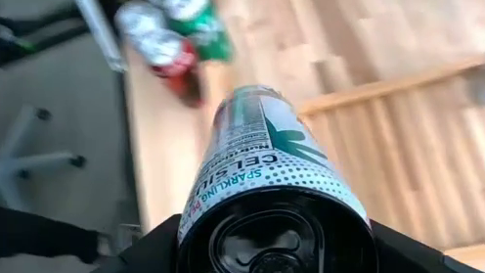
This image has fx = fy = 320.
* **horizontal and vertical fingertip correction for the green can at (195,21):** left: 82 mm / up: 97 mm
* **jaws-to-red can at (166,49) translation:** left: 118 mm / up: 61 mm / forward: 349 mm
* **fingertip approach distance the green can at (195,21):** 370 mm
